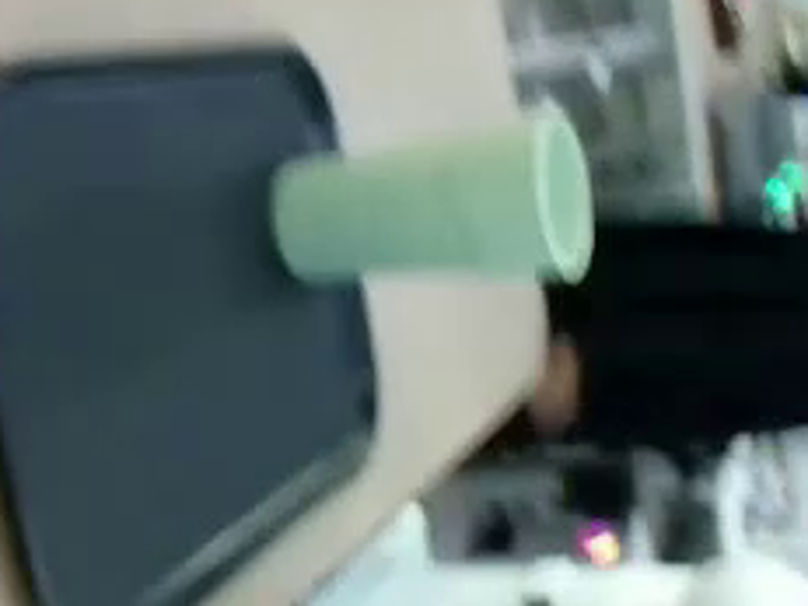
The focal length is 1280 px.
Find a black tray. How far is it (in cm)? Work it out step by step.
Location: (176, 394)
Edges: (121, 60), (211, 589)
Size in pixels = √((211 − 121)² + (589 − 60)²) = 537 px
Actual size ≈ 25.7 cm
Distance from the camera = focal length × actual size / size in pixels = 1280 × 25.7 / 537 = 61.3 cm
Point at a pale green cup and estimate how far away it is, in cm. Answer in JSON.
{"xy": [494, 201], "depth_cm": 64.0}
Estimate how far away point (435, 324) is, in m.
0.912
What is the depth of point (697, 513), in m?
2.610
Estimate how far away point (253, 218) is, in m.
0.691
